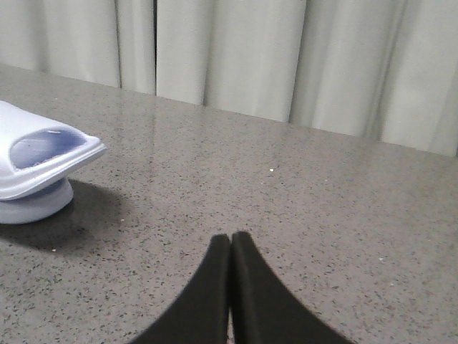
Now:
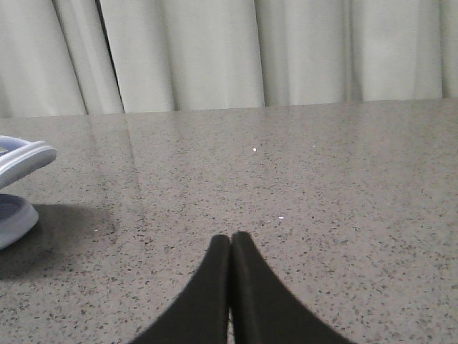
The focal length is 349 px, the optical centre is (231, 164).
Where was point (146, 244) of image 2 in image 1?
[164, 245]
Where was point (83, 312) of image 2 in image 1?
[107, 297]
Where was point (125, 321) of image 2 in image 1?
[141, 315]
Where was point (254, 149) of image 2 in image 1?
[271, 169]
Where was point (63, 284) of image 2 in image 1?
[91, 266]
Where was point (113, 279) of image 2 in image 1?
[134, 272]
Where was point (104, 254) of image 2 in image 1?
[127, 246]
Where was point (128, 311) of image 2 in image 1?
[144, 306]
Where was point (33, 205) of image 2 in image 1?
[69, 180]
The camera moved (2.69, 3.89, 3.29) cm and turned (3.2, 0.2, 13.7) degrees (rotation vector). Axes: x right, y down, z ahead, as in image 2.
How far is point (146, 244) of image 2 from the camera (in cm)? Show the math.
In image 1: (164, 245)
Lens distortion: small
Without the rotation = (164, 245) rotated by (-3.2, -0.2, -13.7) degrees = (185, 280)
Disparity in x = 185 - 146 = 39 px
Pixels from centre = 185 - 231 = -46 px
Depth = (focal length × move right - pixels from centre × move ahead) / disparity = (349 × 2.69 - (-46) × 3.29) / 39 = (938.81 - (-151.34)) / 39 = 1090.15 / 39 = 28.0 cm
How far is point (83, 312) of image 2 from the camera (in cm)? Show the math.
In image 1: (107, 297)
Lens distortion: small
Without the rotation = (107, 297) rotated by (-3.2, -0.2, -13.7) degrees = (141, 347)
Disparity in x = 141 - 83 = 58 px
Pixels from centre = 141 - 231 = -90 px
Depth = (focal length × move right - pixels from centre × move ahead) / disparity = (349 × 2.69 - (-90) × 3.29) / 58 = (938.81 - (-296.1)) / 58 = 1234.91 / 58 = 21.3 cm
